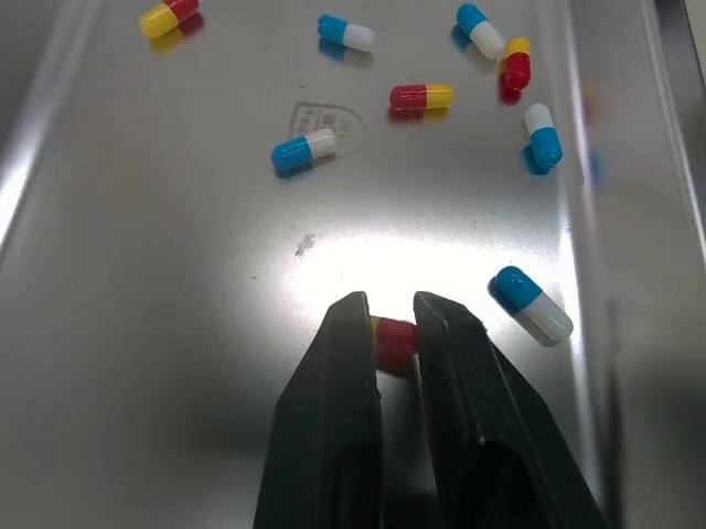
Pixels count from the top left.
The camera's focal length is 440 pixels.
The z-distance from the camera to the surface at (329,131) is 12.8 cm.
By my estimate, the surface at (214,41) is 15.1 cm from the camera.
The estimated distance from the surface at (329,131) to the surface at (235,357) is 7.0 cm.
From the lens, the surface at (377,136) is about 13.7 cm away.
The surface at (52,175) has a depth from the camera of 13.1 cm.
The surface at (235,357) lies at roughly 11.1 cm from the camera.
Relative to the camera, the surface at (448,371) sits at a depth of 7.1 cm.
